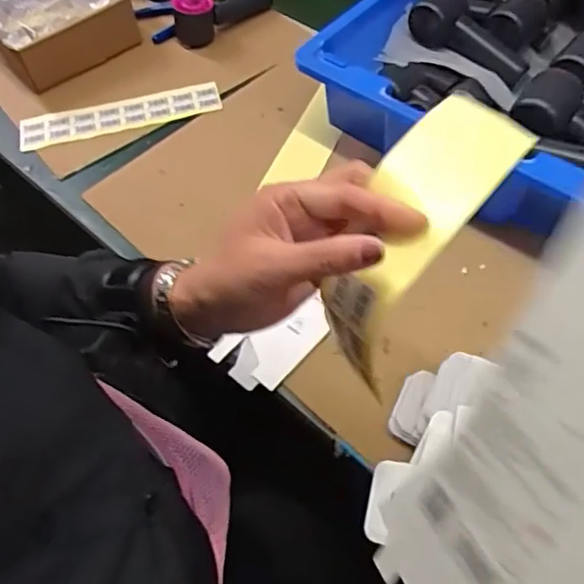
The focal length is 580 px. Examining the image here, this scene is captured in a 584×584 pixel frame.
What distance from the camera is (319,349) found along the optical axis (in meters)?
0.565

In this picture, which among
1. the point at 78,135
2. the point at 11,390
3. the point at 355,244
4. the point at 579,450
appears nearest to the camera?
the point at 579,450

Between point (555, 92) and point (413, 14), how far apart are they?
0.727 ft

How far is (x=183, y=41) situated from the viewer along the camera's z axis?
85.6 cm

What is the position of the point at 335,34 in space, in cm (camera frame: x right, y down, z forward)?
(5.2, -30.6, 69.4)

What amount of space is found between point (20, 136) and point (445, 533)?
72.4cm

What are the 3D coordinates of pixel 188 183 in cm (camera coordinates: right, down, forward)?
(-12.5, -13.2, 70.9)

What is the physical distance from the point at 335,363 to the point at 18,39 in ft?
2.130

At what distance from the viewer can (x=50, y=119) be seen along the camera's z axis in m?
0.769

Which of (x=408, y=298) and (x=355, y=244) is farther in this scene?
(x=408, y=298)

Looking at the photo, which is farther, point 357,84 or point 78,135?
point 78,135

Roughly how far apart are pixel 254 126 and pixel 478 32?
29.4cm

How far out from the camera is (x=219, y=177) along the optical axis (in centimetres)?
70.9

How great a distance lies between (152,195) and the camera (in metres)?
0.698

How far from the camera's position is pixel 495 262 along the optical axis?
0.607 metres

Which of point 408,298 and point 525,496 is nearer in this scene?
point 525,496

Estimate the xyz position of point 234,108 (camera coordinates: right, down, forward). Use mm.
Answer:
(-76, -242, 771)

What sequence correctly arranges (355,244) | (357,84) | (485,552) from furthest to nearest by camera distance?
(357,84) → (355,244) → (485,552)

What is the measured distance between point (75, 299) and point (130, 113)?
0.439m

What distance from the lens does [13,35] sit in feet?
2.674

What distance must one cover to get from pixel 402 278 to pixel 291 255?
65mm

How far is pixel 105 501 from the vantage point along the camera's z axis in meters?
0.290

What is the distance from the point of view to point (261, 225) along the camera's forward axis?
1.135 feet
